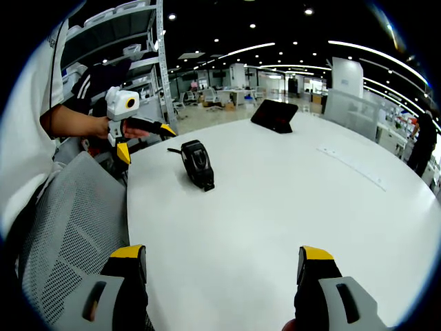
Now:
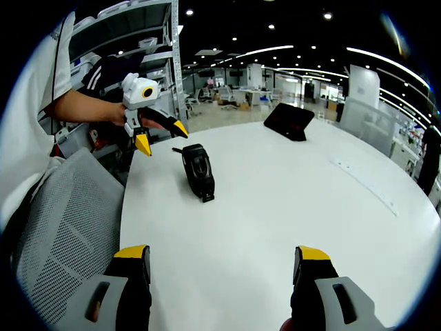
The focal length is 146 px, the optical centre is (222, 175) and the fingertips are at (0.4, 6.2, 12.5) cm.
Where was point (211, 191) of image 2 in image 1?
[211, 180]
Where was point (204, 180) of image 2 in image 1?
[204, 171]
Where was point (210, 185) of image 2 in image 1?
[210, 175]
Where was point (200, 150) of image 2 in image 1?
[198, 145]
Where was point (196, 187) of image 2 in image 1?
[197, 179]
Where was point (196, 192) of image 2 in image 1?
[197, 183]
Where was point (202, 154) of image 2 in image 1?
[200, 148]
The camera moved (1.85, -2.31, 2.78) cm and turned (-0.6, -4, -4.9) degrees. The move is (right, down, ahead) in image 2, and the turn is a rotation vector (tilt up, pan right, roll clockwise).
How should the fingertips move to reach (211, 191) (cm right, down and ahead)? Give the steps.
Same point in image 1: (211, 180)
Lens distortion: small
Without the rotation = (211, 180) rotated by (0.6, 4, 4.9) degrees = (221, 178)
Disparity in y = 178 − 191 = -13 px
Pixels from centre = 178 − 175 = 3 px
Depth = (focal length × move down − pixels from centre × move ahead) / disparity = (146 × (-2.31) − 3 × 2.78) / (-13) = (-337.26 − 8.34) / (-13) = -345.6 / (-13) = 26.6 cm
Right of the camera = (x − centre x) × depth / focal length = (211 − 222) × 26.6 / 146 = -2.0 cm
Down from the camera = (y − centre y) × depth / focal length = (191 − 175) × 26.6 / 146 = 2.9 cm
Offset = (right, down, depth) − fingertips = (-2.0, 2.9, 26.6) − (0.4, 6.2, 12.5) = (-2.4, -3.3, 14.1) cm
Would the fingertips close on that exact spot? no
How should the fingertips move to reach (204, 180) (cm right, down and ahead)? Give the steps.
Same point in image 1: (204, 171)
Lens distortion: too large to triangulate
Estimated depth ≈ 26.8 cm
Right of the camera = (x − centre x) × depth / focal length = (204 − 222) × 26.8 / 146 = -3.3 cm
Down from the camera = (y − centre y) × depth / focal length = (180 − 175) × 26.8 / 146 = 0.9 cm
Offset = (right, down, depth) − fingertips = (-3.3, 0.9, 26.8) − (0.4, 6.2, 12.5) = (-3.7, -5.3, 14.3) cm
Would the fingertips close on that exact spot? no
